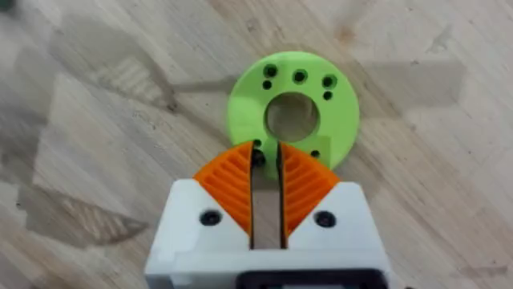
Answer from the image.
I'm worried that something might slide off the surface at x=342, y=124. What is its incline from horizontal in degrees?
7
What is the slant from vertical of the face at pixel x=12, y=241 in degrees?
90
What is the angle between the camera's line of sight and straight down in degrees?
14
